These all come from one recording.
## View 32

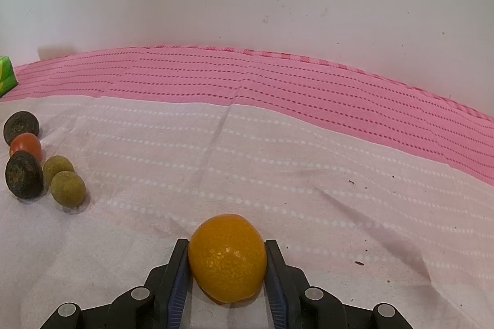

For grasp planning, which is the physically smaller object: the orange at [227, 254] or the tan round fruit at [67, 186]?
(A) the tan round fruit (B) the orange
A
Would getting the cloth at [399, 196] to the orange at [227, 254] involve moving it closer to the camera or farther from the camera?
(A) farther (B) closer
B
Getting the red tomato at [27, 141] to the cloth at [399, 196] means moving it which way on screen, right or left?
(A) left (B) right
B
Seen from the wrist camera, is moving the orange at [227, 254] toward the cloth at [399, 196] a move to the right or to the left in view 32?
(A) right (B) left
A
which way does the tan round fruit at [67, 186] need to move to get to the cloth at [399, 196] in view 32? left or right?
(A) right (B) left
A
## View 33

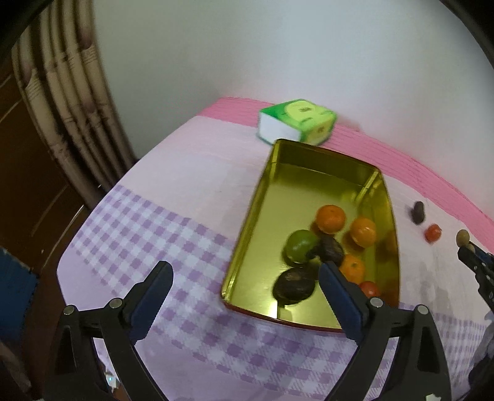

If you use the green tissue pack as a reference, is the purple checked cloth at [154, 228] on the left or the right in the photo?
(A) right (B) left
B
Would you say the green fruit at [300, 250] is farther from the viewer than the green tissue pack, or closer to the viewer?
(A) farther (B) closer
B
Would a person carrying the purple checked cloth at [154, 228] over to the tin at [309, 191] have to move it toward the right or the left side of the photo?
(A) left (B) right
B
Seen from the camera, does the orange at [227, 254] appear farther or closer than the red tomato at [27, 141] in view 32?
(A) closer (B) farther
A
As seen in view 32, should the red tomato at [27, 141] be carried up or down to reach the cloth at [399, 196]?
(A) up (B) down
B
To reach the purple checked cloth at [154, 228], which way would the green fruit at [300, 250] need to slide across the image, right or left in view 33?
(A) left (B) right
A
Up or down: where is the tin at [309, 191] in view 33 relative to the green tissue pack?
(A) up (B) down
B
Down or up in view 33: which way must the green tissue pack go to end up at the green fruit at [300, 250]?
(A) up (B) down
B
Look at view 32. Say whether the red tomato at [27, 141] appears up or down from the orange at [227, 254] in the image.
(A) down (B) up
B
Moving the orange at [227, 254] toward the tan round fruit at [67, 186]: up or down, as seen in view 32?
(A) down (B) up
B
